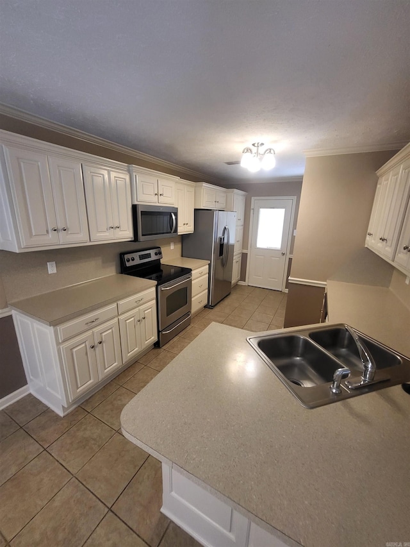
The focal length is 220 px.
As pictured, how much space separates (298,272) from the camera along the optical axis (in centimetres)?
284

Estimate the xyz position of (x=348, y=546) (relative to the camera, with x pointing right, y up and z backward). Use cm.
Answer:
(34, -65, -52)

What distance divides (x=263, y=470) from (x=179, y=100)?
79.5 inches

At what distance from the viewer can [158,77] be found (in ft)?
4.14

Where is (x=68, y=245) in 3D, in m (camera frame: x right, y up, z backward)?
(-1.20, 0.25, -1.90)

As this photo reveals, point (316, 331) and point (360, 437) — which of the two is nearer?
point (360, 437)

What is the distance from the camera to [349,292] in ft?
7.49

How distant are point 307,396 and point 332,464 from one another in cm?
27

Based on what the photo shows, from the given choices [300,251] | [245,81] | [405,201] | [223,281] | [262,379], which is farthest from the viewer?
[223,281]

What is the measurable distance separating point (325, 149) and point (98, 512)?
3599mm

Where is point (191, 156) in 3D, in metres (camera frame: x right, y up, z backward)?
(-0.18, 1.57, -2.92)

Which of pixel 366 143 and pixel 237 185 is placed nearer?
pixel 366 143

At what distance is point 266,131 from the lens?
1.99 m

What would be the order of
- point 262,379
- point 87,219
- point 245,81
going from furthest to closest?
point 87,219, point 245,81, point 262,379

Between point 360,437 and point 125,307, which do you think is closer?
point 360,437

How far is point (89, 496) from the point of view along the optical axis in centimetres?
132

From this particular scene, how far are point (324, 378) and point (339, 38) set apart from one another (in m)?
1.66

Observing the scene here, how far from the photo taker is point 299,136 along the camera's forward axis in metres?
2.10

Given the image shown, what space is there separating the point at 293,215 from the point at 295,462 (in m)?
4.47

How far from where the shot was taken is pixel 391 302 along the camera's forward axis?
2088 millimetres

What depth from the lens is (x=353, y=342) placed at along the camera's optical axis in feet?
4.95

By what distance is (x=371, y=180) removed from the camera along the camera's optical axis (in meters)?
2.35

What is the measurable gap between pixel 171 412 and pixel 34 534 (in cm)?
118
